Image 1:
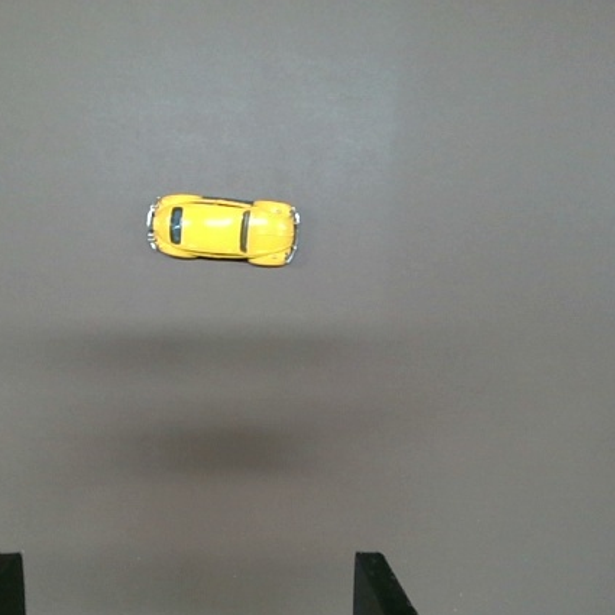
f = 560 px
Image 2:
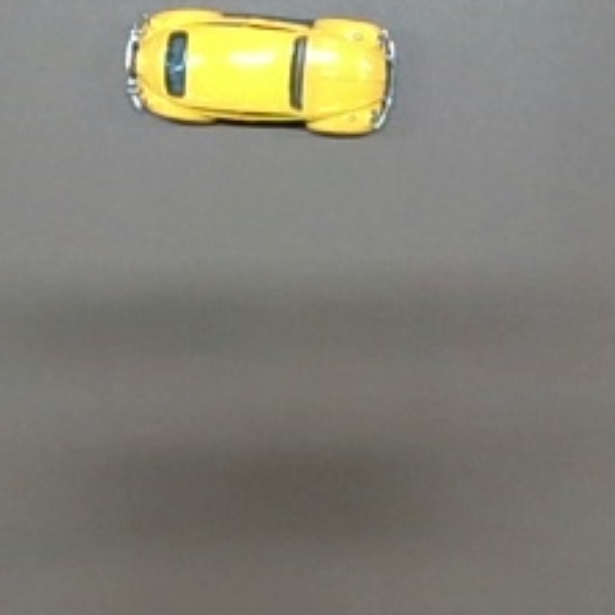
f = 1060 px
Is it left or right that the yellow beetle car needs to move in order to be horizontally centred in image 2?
right
